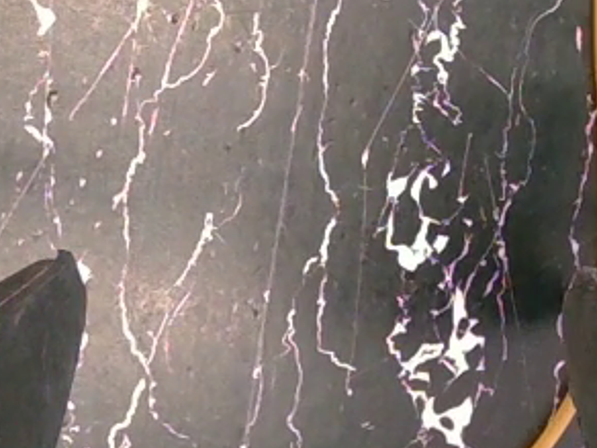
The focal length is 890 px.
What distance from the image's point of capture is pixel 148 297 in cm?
30.4

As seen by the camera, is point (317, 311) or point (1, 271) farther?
point (317, 311)

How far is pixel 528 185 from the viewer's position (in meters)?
0.38

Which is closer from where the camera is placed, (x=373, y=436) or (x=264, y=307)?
(x=264, y=307)

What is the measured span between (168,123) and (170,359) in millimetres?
83

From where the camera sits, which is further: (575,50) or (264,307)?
(575,50)

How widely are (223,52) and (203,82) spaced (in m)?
0.01

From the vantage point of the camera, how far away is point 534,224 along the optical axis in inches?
15.11

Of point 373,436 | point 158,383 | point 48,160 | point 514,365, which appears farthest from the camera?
point 514,365

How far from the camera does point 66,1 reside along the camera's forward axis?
268 millimetres

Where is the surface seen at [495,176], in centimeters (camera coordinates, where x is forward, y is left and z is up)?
(36.6, -8.2, 2.0)

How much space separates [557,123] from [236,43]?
0.16 metres

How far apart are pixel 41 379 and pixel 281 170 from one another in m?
0.19

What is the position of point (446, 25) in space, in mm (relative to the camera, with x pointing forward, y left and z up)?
(337, -58, 77)

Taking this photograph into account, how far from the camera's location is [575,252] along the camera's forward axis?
400 mm

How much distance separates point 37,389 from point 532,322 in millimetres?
302

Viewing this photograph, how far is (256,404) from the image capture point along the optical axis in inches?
13.22

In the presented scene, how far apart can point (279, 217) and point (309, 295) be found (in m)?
0.03

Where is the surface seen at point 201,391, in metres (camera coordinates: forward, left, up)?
(0.322, 0.034, -0.060)

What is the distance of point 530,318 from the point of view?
0.40m

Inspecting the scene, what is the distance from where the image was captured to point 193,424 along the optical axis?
324 mm

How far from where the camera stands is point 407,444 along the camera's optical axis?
37.7 centimetres

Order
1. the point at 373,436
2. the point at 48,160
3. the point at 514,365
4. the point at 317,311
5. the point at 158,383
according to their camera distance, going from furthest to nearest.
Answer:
the point at 514,365 > the point at 373,436 > the point at 317,311 > the point at 158,383 > the point at 48,160
